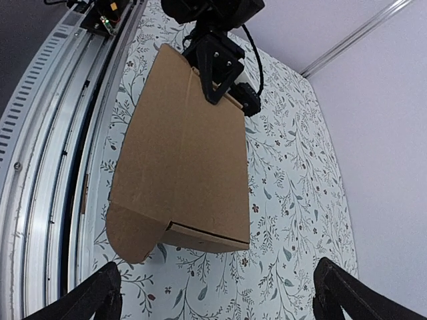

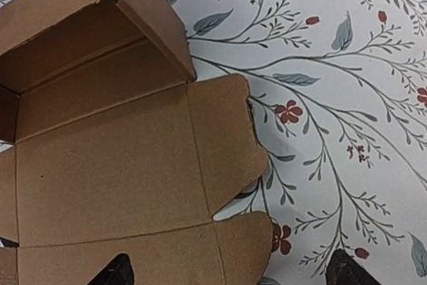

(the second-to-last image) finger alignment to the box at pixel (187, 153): 23 mm left, 12 mm up
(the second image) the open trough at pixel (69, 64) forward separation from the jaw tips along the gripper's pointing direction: 169 mm
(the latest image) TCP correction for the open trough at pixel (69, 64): 131 mm left, 20 mm up
